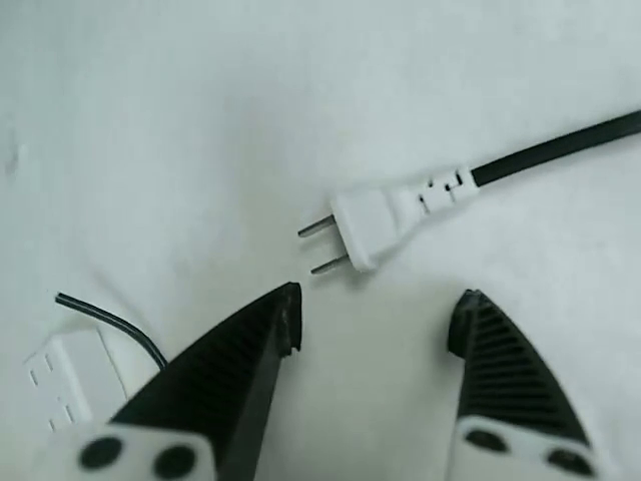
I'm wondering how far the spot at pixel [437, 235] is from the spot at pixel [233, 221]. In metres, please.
They're about 0.079 metres apart.
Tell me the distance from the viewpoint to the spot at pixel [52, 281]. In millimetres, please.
Its depth is about 219 millimetres.
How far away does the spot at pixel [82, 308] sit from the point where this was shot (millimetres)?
Maybe 199 millimetres.
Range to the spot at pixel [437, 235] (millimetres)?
Close to 140 millimetres.
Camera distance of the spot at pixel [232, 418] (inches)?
It's 3.3 inches away.
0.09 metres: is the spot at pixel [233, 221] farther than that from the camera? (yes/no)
yes
